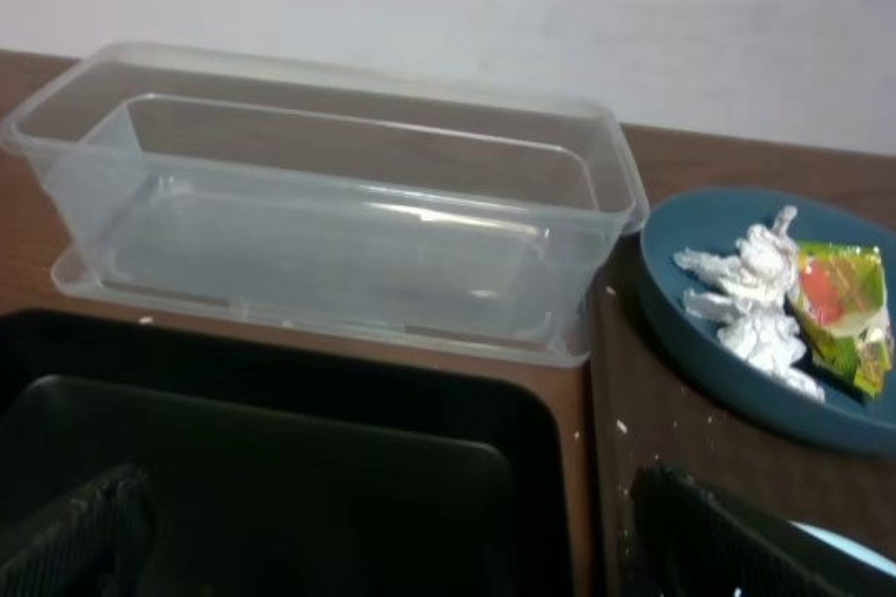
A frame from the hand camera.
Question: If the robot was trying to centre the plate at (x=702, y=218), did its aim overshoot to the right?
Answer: no

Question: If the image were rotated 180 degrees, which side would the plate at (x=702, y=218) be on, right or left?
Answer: left

